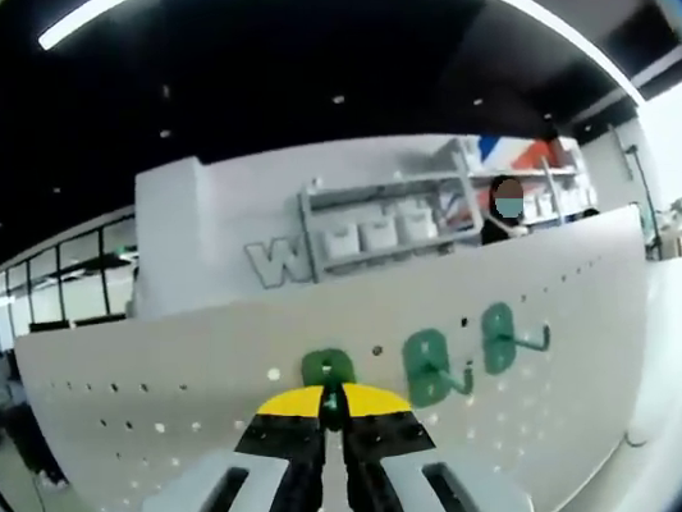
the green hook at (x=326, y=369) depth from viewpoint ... 12.1cm.
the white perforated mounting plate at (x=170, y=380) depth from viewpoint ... 11.1cm.
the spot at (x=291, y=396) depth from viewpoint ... 9.5cm.
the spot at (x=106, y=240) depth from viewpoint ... 260.7cm.
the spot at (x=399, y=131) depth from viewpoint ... 276.8cm.
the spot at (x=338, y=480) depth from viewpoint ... 11.7cm.
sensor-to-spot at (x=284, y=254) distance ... 256.0cm.
